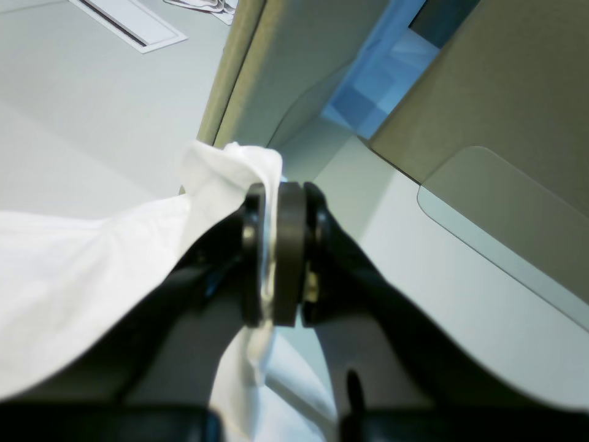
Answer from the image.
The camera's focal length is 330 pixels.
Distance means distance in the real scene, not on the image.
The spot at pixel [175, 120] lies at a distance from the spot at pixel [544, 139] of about 41 centimetres.
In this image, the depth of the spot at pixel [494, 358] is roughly 35 centimetres.
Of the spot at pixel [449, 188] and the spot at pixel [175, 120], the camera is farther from the spot at pixel [449, 188].
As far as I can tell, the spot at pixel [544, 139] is 37 centimetres from the camera.
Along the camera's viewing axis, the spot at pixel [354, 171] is 45 centimetres out.
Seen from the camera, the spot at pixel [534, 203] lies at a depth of 42 centimetres.
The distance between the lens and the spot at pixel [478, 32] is 35 centimetres.
